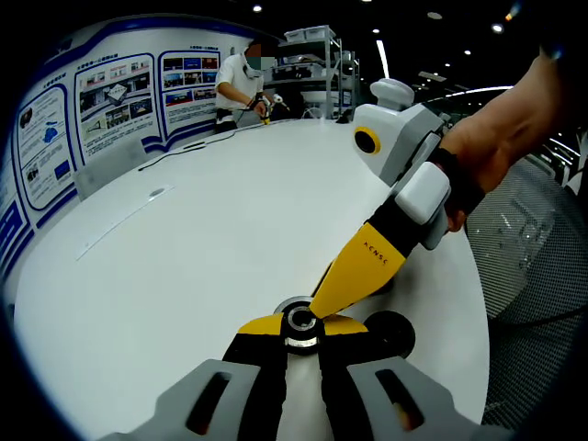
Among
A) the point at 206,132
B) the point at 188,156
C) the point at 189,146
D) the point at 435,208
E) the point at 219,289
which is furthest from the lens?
the point at 206,132

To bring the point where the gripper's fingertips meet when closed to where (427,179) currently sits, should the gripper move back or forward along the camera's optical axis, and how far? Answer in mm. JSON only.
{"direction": "back", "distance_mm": 29}

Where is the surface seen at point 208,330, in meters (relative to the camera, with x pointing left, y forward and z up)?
(0.074, 0.131, -0.086)

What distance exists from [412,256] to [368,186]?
0.178 metres

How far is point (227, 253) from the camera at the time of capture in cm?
20.7

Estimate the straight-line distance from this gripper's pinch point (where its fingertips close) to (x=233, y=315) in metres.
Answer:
0.067

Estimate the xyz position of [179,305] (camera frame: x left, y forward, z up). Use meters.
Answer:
(0.112, 0.148, -0.075)

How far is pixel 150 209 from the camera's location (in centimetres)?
30.6

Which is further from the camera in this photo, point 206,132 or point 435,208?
point 206,132

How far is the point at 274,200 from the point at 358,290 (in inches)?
8.96

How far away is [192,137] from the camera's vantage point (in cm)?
198.9

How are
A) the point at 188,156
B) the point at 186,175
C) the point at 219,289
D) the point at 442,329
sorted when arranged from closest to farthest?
1. the point at 442,329
2. the point at 219,289
3. the point at 186,175
4. the point at 188,156

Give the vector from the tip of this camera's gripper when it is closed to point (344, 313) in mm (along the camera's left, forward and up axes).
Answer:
(-34, 28, -13)

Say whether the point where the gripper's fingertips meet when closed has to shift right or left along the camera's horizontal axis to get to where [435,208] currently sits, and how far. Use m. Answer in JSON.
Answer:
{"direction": "right", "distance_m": 0.068}

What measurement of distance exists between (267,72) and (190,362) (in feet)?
9.549

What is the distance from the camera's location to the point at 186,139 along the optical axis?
1.930 m

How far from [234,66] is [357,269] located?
1.612m

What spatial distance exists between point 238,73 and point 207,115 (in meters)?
1.241

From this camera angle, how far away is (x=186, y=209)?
11.60 inches

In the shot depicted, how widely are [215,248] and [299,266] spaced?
102 millimetres

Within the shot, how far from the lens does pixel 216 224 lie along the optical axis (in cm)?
25.4

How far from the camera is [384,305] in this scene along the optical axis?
0.146 metres

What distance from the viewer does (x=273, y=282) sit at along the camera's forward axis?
174 millimetres

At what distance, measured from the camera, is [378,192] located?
0.314 metres

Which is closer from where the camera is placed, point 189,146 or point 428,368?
point 428,368

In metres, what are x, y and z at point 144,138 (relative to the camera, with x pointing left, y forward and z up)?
(1.622, 1.419, 0.921)

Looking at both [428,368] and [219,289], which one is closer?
[428,368]
